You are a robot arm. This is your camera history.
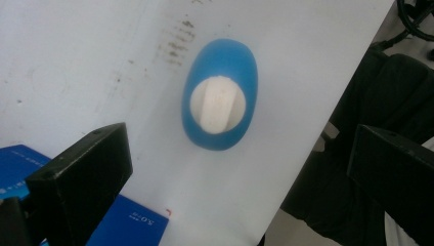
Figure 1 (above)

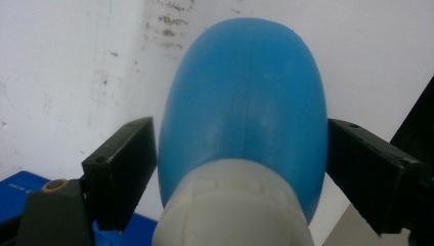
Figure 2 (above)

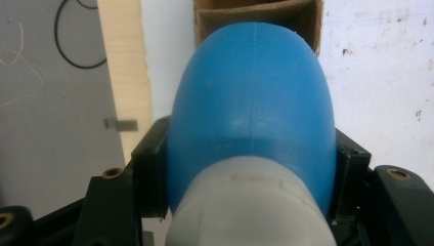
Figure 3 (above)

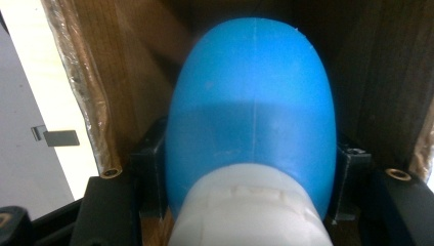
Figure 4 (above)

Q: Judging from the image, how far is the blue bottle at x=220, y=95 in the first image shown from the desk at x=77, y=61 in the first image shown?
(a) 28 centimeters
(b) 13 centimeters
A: a
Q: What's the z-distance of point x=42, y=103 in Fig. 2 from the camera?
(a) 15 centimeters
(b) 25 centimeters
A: b
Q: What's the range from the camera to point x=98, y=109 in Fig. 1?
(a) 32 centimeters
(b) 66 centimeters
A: a
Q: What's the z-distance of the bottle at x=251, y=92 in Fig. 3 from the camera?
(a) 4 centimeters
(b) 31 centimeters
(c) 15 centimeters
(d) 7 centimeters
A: d
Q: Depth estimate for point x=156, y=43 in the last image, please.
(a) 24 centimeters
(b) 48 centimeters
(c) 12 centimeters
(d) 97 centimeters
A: c
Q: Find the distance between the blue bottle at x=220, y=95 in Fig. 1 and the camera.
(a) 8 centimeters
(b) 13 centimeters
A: b
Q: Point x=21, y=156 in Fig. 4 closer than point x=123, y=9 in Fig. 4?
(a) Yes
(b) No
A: b
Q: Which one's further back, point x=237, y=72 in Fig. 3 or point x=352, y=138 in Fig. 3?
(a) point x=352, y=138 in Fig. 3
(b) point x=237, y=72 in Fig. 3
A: a
